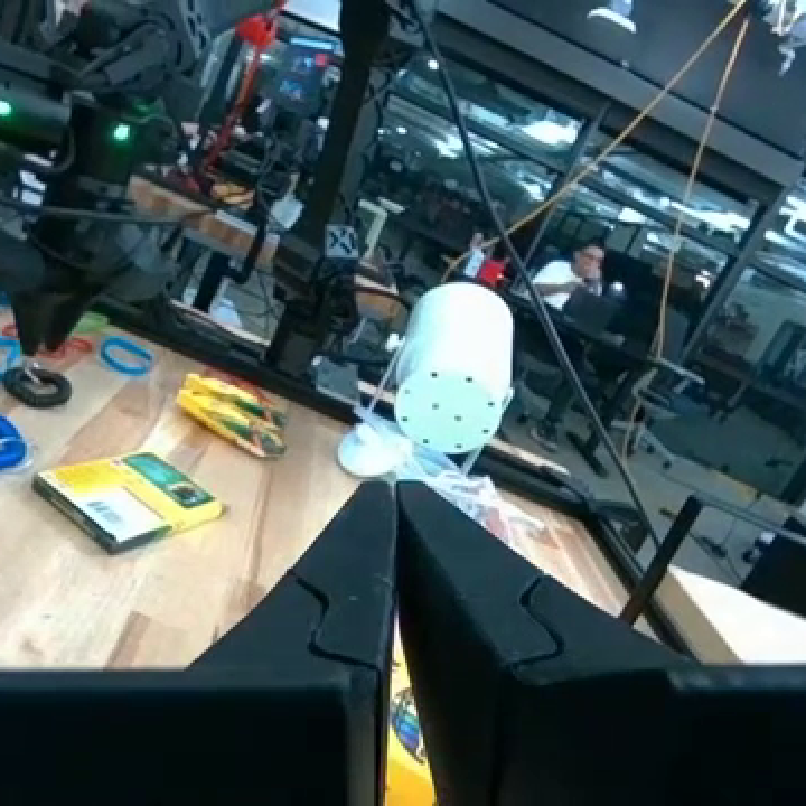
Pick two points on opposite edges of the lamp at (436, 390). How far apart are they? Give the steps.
Physical size ≈ 11.3 cm
Opposite edges: (390, 365), (500, 425)
Size in the image = √((500 − 390)² + (425 − 365)²) = 125 px
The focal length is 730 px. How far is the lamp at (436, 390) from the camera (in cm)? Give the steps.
Depth = focal length × physical size / size in the image = 730 × 11.3 / 125 = 66.0 cm
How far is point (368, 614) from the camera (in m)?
0.067
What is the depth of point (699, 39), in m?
3.596
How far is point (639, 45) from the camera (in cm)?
360.8
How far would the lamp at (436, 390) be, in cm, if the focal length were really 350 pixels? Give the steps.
Depth = focal length × physical size / size in the image = 350 × 11.3 / 125 = 31.6 cm
